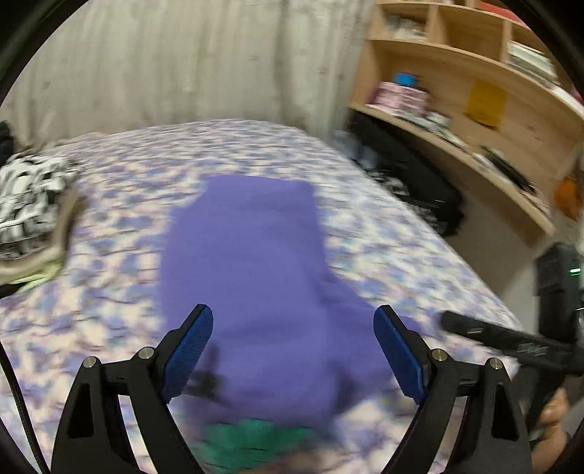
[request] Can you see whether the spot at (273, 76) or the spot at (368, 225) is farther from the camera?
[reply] the spot at (273, 76)
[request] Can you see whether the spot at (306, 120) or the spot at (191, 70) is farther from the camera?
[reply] the spot at (306, 120)
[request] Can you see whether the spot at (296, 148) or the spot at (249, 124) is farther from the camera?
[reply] the spot at (249, 124)
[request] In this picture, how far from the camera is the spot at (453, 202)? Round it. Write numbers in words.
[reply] thirty-one inches
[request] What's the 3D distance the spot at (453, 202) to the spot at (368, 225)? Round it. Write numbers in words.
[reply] twenty-three inches
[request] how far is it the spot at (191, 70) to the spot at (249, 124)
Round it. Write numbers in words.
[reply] nineteen inches
